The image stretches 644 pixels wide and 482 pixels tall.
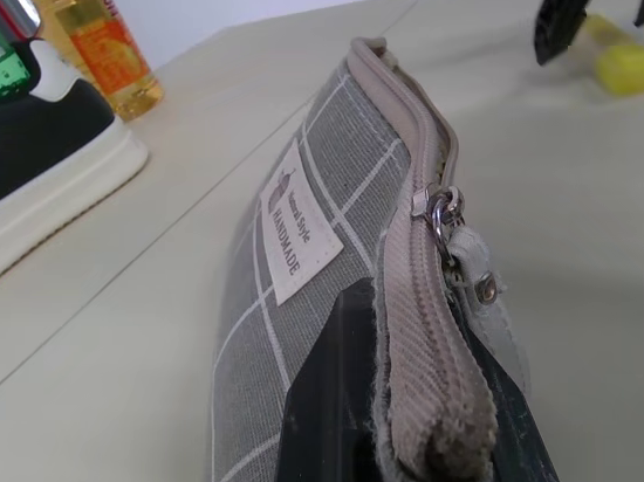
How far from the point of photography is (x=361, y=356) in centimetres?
6.8

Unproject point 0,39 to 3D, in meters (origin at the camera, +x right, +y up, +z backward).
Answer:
(-0.217, 0.137, -0.323)

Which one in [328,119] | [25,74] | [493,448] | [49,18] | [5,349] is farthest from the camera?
[49,18]

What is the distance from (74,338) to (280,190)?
0.144m

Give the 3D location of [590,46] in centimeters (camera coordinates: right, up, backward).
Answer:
(16.8, 12.3, -28.4)

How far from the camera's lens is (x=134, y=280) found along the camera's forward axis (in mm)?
256

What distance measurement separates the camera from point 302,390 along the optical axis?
0.223 ft

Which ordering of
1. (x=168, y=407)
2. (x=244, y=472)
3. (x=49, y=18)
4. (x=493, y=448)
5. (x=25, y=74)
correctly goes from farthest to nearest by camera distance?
1. (x=49, y=18)
2. (x=25, y=74)
3. (x=168, y=407)
4. (x=244, y=472)
5. (x=493, y=448)

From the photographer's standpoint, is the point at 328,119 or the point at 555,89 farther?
the point at 555,89

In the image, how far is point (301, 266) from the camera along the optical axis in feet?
0.416

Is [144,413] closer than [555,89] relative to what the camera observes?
Yes

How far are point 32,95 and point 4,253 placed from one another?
108 millimetres

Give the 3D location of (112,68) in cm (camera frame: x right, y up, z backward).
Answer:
(-21.6, 17.9, -49.0)

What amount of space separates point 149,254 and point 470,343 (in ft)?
0.784

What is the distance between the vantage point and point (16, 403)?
0.681 feet

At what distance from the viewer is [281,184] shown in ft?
0.536

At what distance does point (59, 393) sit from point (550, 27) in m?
0.314

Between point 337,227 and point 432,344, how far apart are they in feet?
0.204

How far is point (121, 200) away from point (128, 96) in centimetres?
20.7

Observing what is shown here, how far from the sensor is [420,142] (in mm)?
99

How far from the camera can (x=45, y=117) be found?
0.326 meters

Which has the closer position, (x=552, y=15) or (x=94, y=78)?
(x=552, y=15)

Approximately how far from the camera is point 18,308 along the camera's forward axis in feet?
0.900
